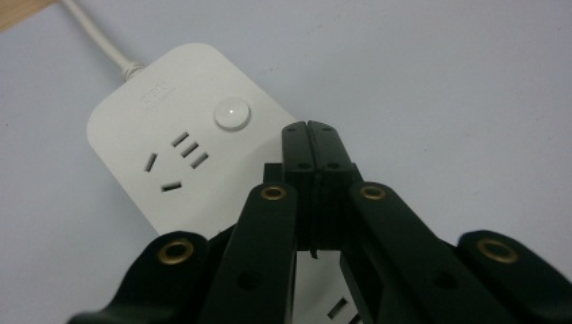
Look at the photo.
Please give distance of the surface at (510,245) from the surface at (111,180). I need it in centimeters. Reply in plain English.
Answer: The actual distance between the surface at (510,245) and the surface at (111,180) is close to 15.9 centimeters.
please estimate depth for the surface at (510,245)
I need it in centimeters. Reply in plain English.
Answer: The z-distance from the camera to the surface at (510,245) is 6.1 centimeters.
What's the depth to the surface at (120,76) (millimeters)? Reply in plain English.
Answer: The surface at (120,76) has a depth from the camera of 167 millimeters.
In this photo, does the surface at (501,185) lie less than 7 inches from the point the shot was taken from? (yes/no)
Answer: Yes
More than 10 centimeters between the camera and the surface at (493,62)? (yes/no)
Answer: Yes
